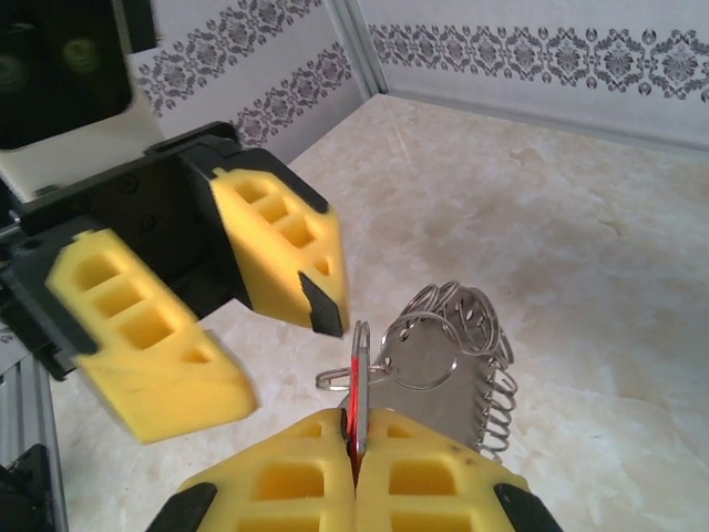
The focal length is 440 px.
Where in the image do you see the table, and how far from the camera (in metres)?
(576, 245), 0.420 metres

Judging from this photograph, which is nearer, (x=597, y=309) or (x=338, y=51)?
(x=597, y=309)

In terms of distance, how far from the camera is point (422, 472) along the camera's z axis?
0.071 m

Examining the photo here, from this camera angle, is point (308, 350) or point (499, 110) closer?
point (308, 350)

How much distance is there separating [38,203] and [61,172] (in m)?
0.021

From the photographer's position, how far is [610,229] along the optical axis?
1.369ft

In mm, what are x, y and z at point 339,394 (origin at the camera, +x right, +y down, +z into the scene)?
(-15, 117, 415)

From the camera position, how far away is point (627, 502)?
10.98 inches

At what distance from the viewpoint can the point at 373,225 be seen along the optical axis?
22.08 inches

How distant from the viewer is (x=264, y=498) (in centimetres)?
6.6

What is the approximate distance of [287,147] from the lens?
800 millimetres

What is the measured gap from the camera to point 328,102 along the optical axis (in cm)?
81.0

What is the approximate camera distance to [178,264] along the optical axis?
16.6 centimetres

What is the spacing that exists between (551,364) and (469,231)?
0.182 m

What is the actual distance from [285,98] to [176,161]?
0.668 metres

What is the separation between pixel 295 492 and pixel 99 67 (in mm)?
128

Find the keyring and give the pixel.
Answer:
(424, 350)

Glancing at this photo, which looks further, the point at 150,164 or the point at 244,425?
the point at 244,425

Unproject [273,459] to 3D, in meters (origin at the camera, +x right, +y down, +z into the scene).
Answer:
(-0.013, 0.031, 0.071)
